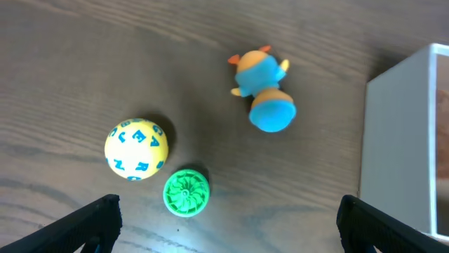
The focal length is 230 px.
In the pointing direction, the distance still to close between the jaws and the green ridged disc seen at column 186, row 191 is 12.3 cm.
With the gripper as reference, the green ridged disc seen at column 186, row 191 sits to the left.
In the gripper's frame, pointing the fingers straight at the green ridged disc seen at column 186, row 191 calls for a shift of 4.3 cm left and 10.2 cm down.
